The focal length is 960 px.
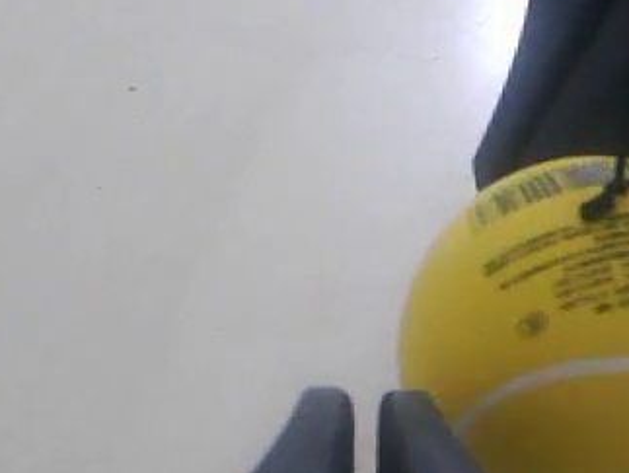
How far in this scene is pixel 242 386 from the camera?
32.5 cm

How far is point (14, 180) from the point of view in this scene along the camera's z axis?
1.427 ft

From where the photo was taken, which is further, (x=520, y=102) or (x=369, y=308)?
(x=369, y=308)

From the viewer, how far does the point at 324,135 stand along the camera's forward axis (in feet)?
1.45

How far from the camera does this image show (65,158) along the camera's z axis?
0.45m

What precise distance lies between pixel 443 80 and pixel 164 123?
0.447 feet

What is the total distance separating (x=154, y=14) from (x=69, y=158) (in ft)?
0.47

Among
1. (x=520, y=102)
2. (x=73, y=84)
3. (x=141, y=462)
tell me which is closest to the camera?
(x=520, y=102)

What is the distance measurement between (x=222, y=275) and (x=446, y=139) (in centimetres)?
12.6

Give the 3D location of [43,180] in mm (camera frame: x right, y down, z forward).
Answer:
(-119, -25, 433)

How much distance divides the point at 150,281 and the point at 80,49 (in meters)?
0.20

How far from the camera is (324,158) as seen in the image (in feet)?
1.40

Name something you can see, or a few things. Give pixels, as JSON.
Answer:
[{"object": "ball", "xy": [606, 368]}]

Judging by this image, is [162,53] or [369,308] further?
[162,53]

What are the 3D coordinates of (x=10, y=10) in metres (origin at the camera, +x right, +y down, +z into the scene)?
(-0.175, -0.131, 0.572)

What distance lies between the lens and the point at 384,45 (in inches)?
19.72

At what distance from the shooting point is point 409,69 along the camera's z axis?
1.577 ft

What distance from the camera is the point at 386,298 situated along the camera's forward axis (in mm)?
351
